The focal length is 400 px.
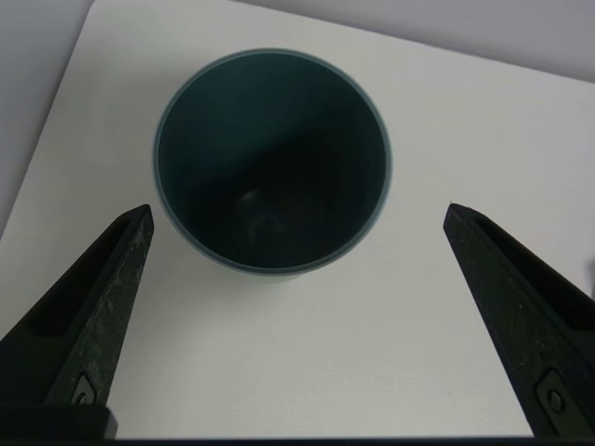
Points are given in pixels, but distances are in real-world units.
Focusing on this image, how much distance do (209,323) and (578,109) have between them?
258 mm

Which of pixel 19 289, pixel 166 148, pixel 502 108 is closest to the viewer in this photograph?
pixel 166 148

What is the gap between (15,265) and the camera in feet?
0.684

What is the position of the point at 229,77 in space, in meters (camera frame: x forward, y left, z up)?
(0.140, 0.024, 0.051)

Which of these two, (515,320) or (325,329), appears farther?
(325,329)

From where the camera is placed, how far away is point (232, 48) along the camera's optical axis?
0.247m

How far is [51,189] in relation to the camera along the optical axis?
0.718 feet

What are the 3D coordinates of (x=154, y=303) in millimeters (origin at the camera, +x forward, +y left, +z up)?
(212, 79, -44)

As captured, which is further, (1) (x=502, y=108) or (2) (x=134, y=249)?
(1) (x=502, y=108)

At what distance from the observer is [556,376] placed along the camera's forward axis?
8.0 cm

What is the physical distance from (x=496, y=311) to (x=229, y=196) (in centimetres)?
15.4

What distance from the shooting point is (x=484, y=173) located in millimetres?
245

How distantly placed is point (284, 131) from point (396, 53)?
118mm

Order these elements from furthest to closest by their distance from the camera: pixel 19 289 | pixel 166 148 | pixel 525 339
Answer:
pixel 19 289, pixel 166 148, pixel 525 339

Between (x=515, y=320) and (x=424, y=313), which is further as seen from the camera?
(x=424, y=313)

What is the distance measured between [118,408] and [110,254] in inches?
5.79

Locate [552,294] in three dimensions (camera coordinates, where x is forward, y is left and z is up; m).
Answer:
(0.090, -0.055, -0.015)

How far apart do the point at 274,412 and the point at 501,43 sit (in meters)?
0.253

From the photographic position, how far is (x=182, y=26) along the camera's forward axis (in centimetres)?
24.7

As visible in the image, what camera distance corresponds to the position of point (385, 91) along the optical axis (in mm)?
250

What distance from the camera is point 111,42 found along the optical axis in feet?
0.788

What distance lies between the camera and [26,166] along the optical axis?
0.223 metres

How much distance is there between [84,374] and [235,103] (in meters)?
0.114
